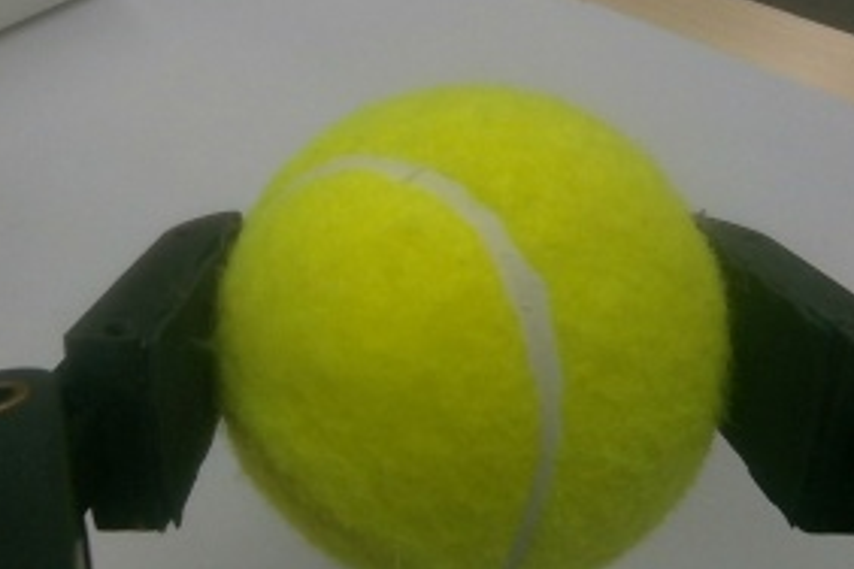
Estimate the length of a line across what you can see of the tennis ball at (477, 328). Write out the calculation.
Physical size ≈ 6.1 cm
Endpoints: (219, 328), (725, 328)
Size in the image = 725 - 219 = 506 px
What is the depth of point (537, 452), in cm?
6.7
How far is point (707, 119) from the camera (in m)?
0.276
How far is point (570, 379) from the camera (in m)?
0.068
